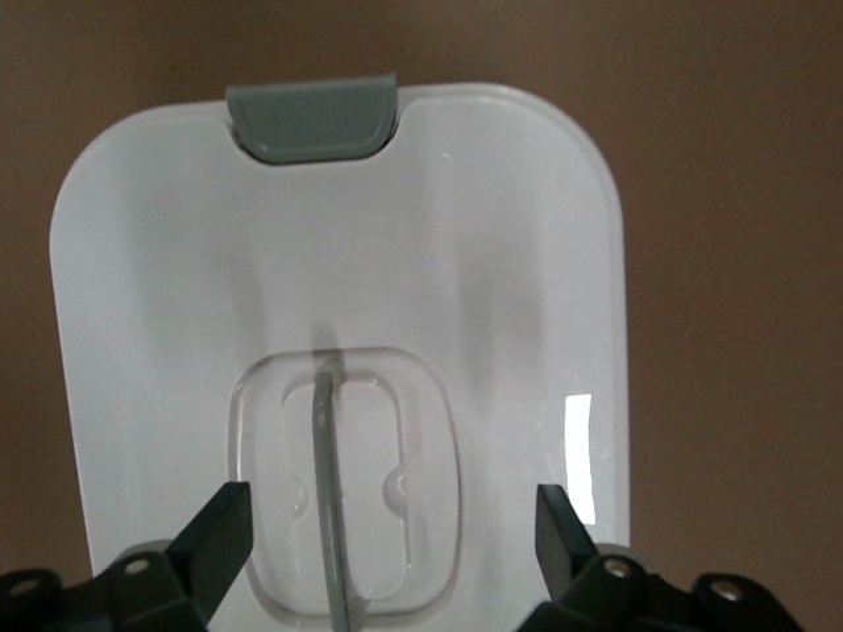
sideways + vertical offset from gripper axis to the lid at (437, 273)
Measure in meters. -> It's 0.015 meters right and 0.078 meters up in the gripper's frame.
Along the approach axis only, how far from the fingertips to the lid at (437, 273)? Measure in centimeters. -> About 4.3 centimeters along the axis.
